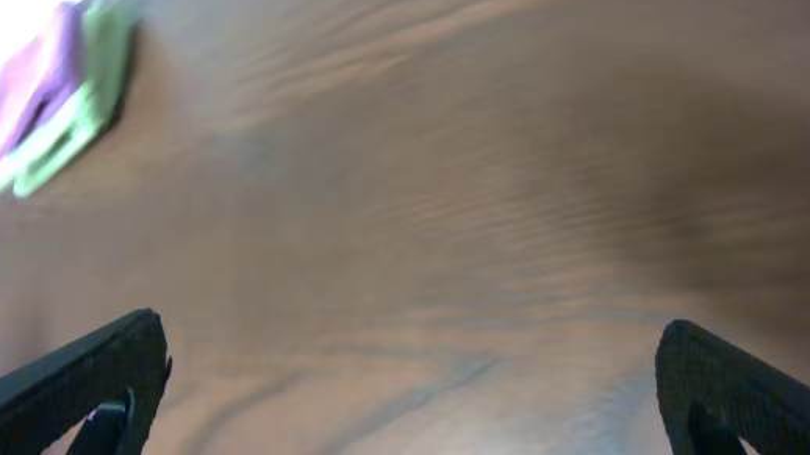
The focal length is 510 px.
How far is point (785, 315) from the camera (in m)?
0.168
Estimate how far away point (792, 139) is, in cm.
18.4
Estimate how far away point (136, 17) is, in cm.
55.7
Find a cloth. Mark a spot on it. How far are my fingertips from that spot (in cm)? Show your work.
Where the fingertips would meet: at (407, 357), depth ~ 9.5 cm
Cloth: at (28, 166), depth ~ 51.4 cm
Ahead = object depth - fingertip depth = 51.4 - 9.5 = 41.9 cm
Right of the fingertips ~ -38.7 cm
Down from the fingertips ~ -4.0 cm
Total distance = sqrt(ahead**2 + right**2 + down**2) = sqrt(41.9**2 + (-38.7)**2 + (-4.0)**2) = 57.2 cm
